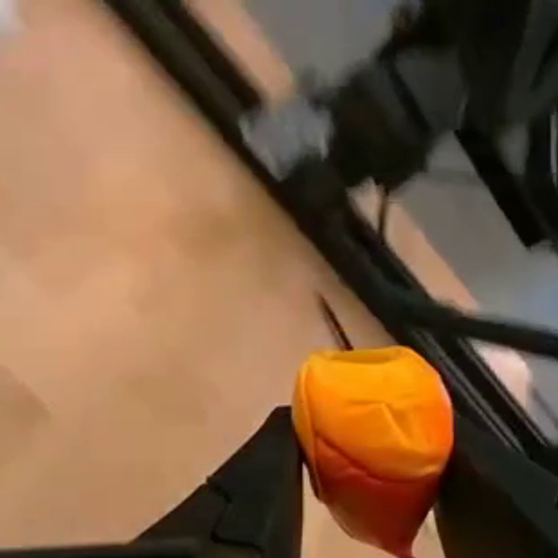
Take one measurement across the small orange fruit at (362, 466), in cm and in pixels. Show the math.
Actual span ~ 2.1 cm
Endpoints: (306, 466), (444, 467)
Apparent span = sqrt((444 - 306)**2 + (467 - 466)**2) = 138 px
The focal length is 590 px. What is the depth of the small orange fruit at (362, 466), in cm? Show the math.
Distance from the camera = focal length * actual span / apparent span = 590 * 2.1 / 138 = 9.0 cm
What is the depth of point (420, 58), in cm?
45.2
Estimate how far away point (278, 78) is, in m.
0.59
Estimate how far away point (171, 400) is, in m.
0.37
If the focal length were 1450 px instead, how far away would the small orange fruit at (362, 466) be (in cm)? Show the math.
Distance from the camera = focal length * actual span / apparent span = 1450 * 2.1 / 138 = 22.1 cm
